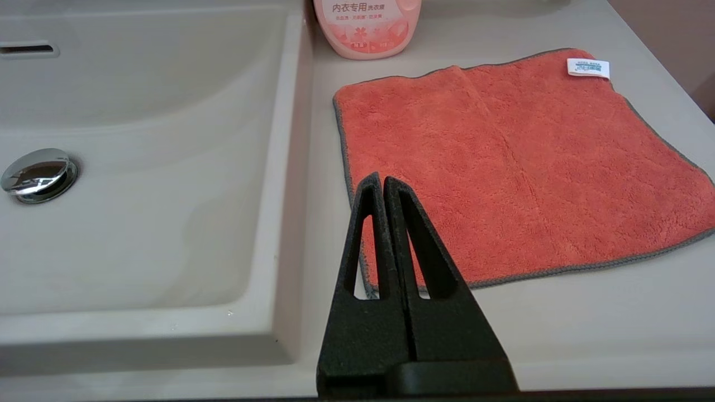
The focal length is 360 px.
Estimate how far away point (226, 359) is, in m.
0.214
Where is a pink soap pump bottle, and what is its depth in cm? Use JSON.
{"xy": [368, 25], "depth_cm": 34.1}
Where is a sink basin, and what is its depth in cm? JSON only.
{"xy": [149, 263], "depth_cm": 30.2}
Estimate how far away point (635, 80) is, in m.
0.352
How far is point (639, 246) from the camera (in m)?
0.254
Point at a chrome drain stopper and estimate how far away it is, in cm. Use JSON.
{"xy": [41, 175], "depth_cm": 36.4}
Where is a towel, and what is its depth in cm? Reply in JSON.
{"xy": [559, 191], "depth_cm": 28.1}
